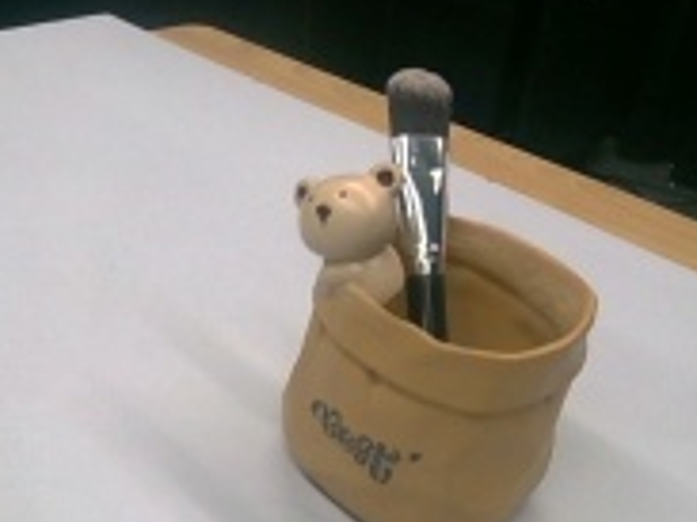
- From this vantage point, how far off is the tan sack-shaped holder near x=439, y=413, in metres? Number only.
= 0.224
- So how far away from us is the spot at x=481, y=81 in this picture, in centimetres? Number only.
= 163.2
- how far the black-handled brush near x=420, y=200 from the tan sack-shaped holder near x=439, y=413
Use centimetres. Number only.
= 6.9
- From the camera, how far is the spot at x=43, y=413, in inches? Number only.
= 11.1
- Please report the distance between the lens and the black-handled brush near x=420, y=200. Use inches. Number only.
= 10.3
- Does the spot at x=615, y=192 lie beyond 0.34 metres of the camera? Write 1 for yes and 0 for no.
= 1
